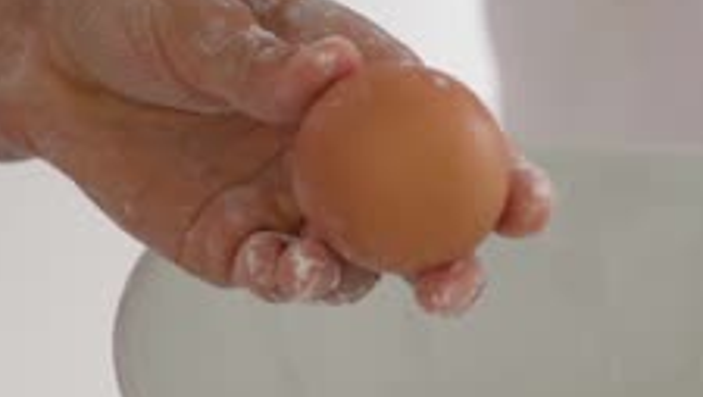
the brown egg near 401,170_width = 4.6 cm
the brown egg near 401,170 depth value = 63.4 cm
